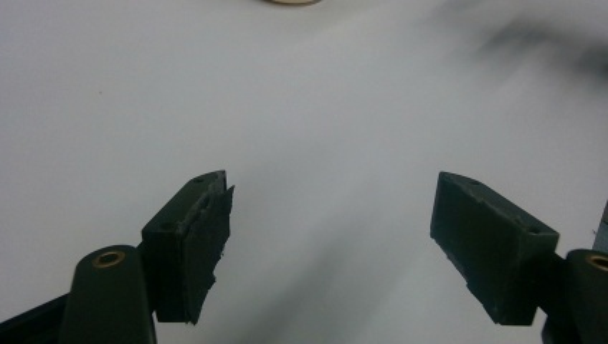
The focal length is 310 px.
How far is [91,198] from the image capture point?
0.167m

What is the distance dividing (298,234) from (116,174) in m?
0.110

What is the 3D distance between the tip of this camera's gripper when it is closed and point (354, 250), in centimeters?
7.0

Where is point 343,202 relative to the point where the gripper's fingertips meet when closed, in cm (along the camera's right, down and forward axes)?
(1.4, 1.2, 7.3)

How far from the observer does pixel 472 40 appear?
30.7 cm

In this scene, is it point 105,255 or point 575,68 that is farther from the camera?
point 575,68

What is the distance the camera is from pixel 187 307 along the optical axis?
0.230ft

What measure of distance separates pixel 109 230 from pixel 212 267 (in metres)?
0.107

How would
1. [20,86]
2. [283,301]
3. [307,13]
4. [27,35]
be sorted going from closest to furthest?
1. [283,301]
2. [20,86]
3. [27,35]
4. [307,13]

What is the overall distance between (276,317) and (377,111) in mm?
160

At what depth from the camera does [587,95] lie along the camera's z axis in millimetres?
280

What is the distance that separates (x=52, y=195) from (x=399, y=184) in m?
0.199

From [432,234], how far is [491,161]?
0.508 ft

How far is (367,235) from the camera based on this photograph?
0.577 ft

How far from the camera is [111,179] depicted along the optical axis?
175 mm

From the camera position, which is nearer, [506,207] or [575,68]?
[506,207]

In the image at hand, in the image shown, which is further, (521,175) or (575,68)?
(575,68)

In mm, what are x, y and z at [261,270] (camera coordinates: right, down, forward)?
(-21, 50, 157)

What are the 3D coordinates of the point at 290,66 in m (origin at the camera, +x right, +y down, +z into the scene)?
(-0.010, -0.084, 0.249)

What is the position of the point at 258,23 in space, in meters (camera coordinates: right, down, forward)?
(-0.039, -0.132, 0.277)

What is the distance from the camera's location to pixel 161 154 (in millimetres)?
189

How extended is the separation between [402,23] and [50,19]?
0.308 metres

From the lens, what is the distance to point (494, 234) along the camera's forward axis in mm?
74

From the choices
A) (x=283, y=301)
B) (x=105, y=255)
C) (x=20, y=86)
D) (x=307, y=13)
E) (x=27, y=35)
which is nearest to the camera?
(x=105, y=255)

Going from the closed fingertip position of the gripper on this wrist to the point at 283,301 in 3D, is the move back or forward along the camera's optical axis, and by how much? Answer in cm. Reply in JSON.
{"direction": "forward", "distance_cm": 3.8}

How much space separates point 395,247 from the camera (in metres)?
0.174

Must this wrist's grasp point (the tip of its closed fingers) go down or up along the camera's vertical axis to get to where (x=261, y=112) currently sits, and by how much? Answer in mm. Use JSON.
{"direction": "up", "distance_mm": 48}
